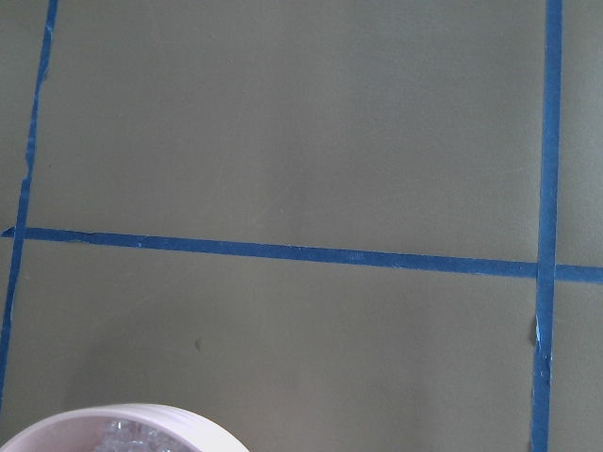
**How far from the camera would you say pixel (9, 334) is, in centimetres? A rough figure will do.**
roughly 36 cm

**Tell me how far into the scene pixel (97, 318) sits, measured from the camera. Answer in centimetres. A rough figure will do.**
roughly 34 cm

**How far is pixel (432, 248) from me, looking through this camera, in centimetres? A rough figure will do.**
roughly 29 cm

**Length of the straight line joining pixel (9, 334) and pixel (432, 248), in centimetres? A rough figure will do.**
roughly 34 cm

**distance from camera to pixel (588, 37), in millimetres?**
roughly 287 mm

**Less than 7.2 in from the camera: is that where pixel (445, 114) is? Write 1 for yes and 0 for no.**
0

